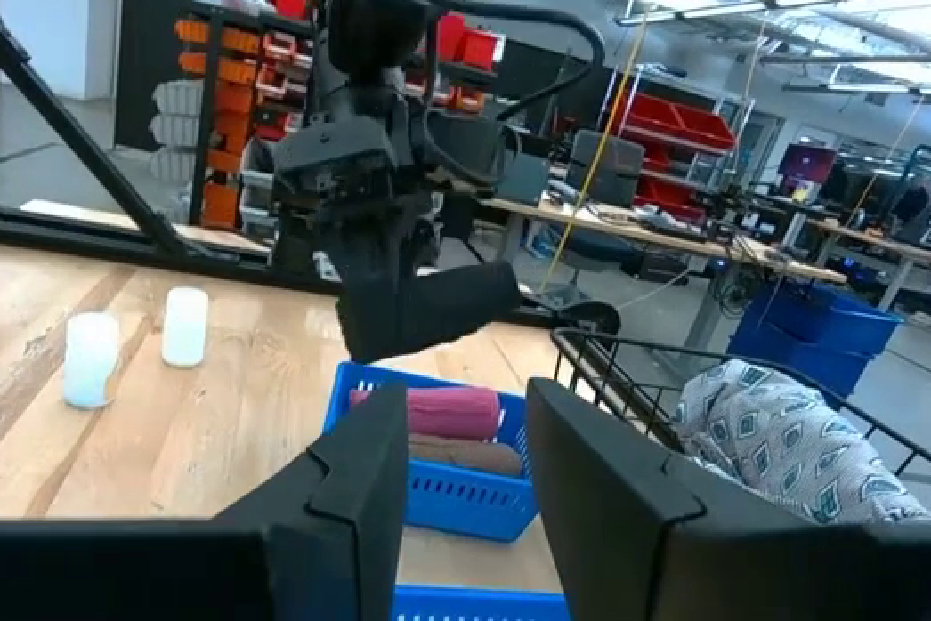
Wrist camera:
distance from camera to the grey-blue patterned cloth?
Answer: It's roughly 0.37m from the lens.
From this photo, how wide is the small white bottle near column 186, row 303?
Answer: My estimate is 0.03m.
How long does the small white bottle near column 186, row 303 measure from end to end?
Answer: I make the small white bottle near column 186, row 303 about 0.07m.
